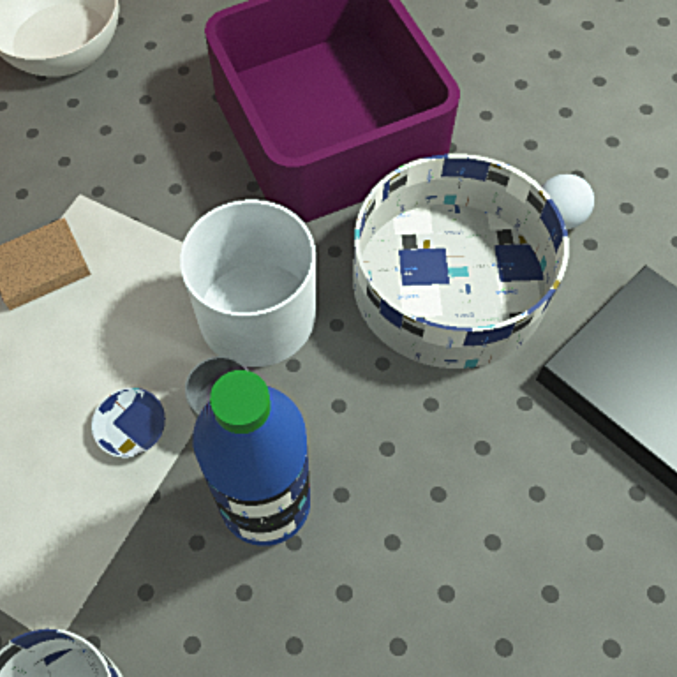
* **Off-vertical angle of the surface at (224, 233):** 1°
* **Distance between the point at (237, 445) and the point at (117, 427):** 20.3 cm
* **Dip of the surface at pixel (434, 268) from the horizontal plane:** 0°
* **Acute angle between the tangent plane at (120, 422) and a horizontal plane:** 0°
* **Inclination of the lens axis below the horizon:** 64°
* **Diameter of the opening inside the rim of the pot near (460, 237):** 14.4 cm
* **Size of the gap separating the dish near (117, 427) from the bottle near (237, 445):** 5.5 cm
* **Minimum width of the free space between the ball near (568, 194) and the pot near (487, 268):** 1.0 cm
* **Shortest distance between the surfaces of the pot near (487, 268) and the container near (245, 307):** 3.1 cm
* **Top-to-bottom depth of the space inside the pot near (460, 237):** 6.0 cm
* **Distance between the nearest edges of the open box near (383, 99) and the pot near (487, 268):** 2.2 cm
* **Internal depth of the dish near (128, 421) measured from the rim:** 0.8 cm
